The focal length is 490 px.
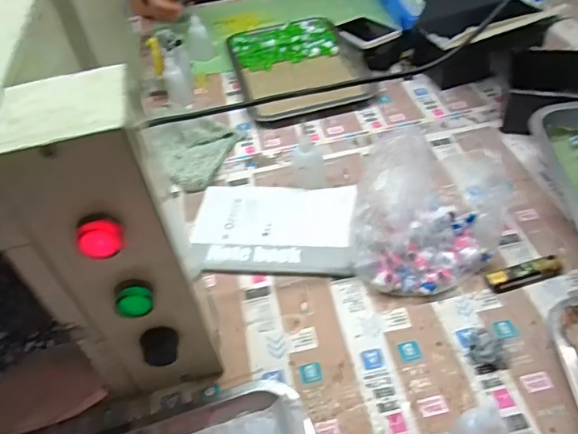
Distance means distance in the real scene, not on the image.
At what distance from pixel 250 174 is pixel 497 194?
314 mm

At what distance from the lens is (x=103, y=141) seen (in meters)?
0.280

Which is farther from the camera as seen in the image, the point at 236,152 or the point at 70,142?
the point at 236,152

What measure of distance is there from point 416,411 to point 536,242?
246mm

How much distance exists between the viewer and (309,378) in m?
0.454

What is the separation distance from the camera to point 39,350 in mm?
486

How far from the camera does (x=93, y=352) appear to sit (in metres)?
0.407

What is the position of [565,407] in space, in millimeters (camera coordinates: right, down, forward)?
(236, 163, 417)

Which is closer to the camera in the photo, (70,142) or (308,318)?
(70,142)

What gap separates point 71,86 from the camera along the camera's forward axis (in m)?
0.318

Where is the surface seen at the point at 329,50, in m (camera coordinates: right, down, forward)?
(0.072, -0.293, 0.867)

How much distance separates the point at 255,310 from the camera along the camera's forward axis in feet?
1.684

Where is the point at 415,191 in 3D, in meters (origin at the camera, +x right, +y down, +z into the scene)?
(0.137, -0.027, 0.532)

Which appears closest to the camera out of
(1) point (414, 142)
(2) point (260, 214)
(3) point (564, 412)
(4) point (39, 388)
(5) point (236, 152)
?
(3) point (564, 412)

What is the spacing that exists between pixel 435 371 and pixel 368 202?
0.181m

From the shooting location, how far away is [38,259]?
0.328m

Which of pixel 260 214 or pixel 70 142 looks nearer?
pixel 70 142

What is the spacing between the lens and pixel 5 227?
0.995 feet

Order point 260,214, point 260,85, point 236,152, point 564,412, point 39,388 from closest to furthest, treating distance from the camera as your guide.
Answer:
point 564,412, point 39,388, point 260,214, point 236,152, point 260,85

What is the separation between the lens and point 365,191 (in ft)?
1.746

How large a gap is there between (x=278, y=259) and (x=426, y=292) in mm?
164

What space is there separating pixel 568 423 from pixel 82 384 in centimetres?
43.0

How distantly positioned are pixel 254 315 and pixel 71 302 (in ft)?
0.648
